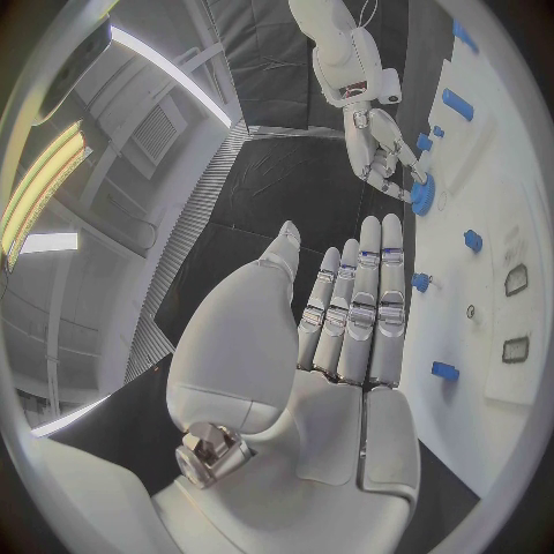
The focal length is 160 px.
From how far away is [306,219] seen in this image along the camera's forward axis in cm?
81.8

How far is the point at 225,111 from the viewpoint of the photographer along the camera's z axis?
145.8 centimetres

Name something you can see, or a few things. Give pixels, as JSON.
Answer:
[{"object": "gear", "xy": [423, 195]}]

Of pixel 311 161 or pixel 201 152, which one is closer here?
pixel 311 161

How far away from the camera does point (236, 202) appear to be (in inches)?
41.11

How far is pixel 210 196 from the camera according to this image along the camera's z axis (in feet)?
4.161

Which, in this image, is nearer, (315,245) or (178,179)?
(315,245)

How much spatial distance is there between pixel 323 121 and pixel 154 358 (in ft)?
6.981

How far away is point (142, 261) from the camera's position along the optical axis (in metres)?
1.350

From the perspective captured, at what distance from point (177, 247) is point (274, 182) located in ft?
3.296

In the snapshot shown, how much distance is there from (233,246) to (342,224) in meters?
0.644

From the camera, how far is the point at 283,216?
0.873 metres

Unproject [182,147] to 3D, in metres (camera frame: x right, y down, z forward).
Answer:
(-1.275, -1.396, 1.543)

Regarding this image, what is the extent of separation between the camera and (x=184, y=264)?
107.4 cm

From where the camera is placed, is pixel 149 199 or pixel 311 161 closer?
pixel 311 161

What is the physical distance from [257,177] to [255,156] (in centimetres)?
22.9

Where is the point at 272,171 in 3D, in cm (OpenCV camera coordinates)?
(-4.5, -60.7, 99.8)

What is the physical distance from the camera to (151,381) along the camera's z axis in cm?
60.0
